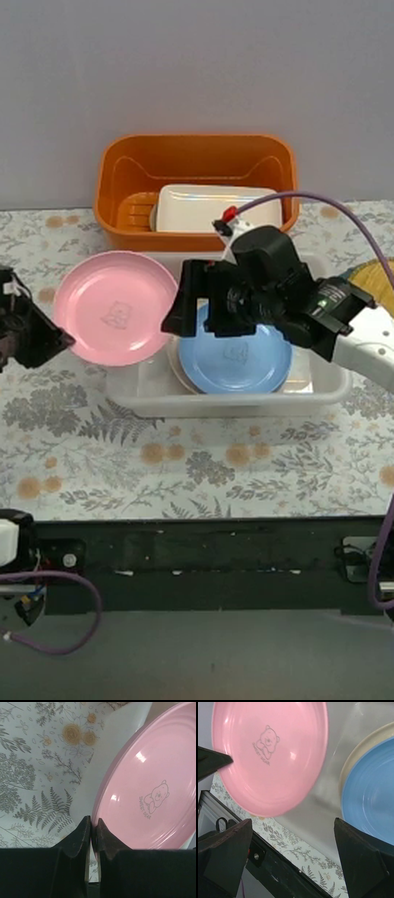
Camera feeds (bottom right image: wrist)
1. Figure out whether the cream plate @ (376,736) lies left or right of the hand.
Right, that's it.
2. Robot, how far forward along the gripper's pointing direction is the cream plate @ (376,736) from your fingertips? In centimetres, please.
Still 15.3 centimetres.
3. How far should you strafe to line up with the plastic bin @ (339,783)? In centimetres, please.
I'd say 8.1 centimetres to the right.
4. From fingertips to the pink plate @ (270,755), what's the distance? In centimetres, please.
The pink plate @ (270,755) is 10.8 centimetres away.
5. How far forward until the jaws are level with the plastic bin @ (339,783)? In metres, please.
About 0.128 metres.
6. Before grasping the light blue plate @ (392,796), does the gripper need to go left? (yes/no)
no
